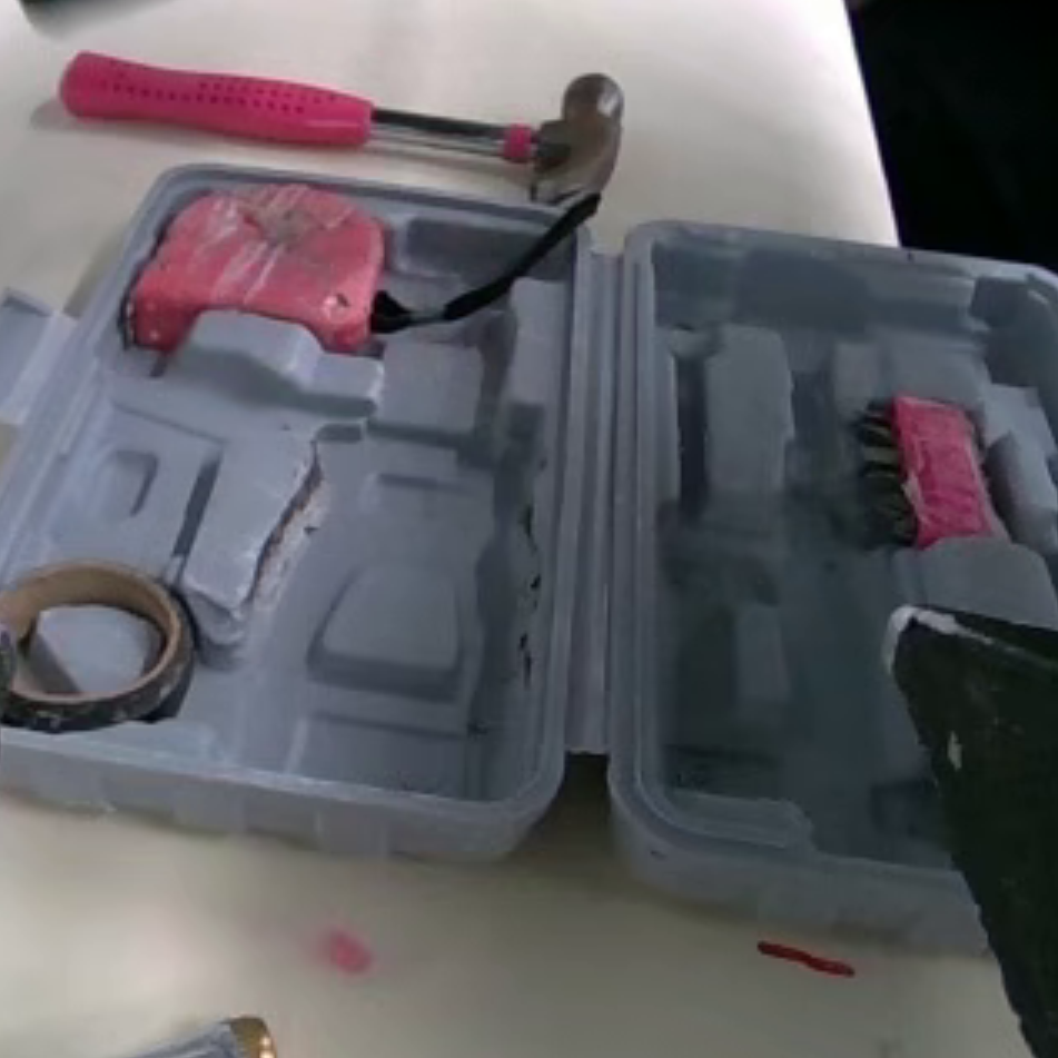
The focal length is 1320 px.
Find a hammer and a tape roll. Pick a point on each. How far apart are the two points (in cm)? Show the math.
Hammer: pixel (572, 155), depth ≈ 39.7 cm
Tape roll: pixel (81, 582), depth ≈ 25.9 cm
Offset across the image ≈ 17.3 cm
Depth offset = 39.7 - 25.9 = 13.8 cm
Distance = √(offset across the image² + depth offset²) = √(17.3² + 13.8²) = 22.1 cm
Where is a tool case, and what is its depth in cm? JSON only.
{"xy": [512, 539], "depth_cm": 28.1}
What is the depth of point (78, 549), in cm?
27.4
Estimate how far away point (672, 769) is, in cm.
24.2
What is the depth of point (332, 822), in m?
0.228
